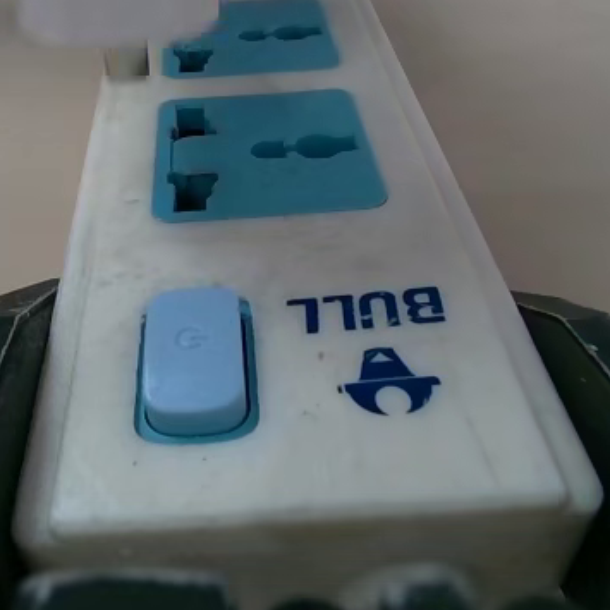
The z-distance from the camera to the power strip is 6.5 cm.
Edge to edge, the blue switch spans 1.1 cm.
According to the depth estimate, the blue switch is 7.0 cm from the camera.
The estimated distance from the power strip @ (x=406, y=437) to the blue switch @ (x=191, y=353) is 2.3 cm.
